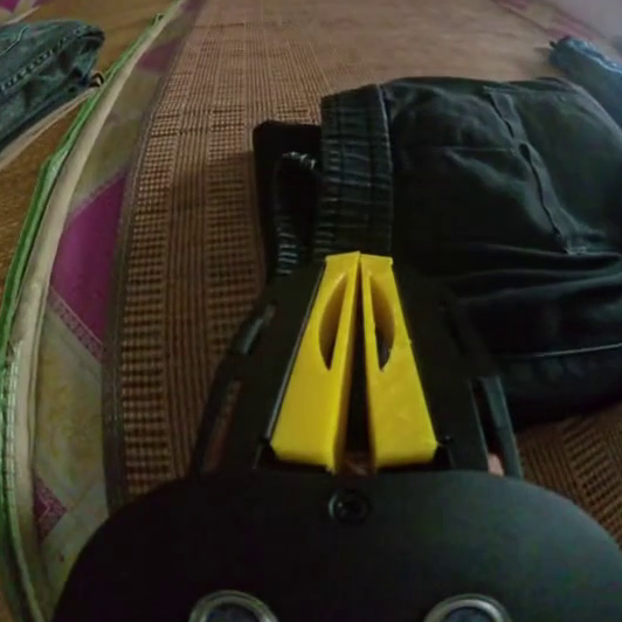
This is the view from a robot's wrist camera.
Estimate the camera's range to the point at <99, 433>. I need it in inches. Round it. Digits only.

7

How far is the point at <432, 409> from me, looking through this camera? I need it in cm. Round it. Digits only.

7

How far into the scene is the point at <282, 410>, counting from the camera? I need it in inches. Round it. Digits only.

3

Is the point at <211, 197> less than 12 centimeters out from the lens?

No

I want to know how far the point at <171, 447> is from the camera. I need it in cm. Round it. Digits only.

18

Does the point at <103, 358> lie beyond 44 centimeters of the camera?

No

